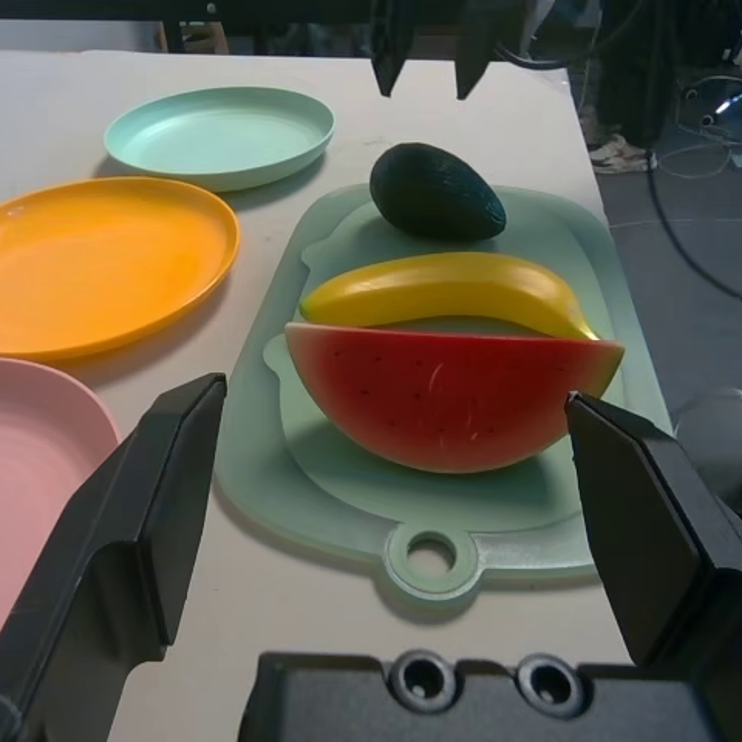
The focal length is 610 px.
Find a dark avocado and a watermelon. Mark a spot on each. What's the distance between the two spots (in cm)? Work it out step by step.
Dark avocado: pixel (428, 194), depth ≈ 37.2 cm
Watermelon: pixel (449, 402), depth ≈ 23.5 cm
Offset across the image ≈ 12.1 cm
Depth offset = 37.2 - 23.5 = 13.7 cm
Distance = √(offset across the image² + depth offset²) = √(12.1² + 13.7²) = 18.3 cm
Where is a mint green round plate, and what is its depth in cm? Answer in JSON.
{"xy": [215, 138], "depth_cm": 54.2}
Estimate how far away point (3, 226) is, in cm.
41.5
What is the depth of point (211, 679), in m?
0.206
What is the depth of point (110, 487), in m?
0.088
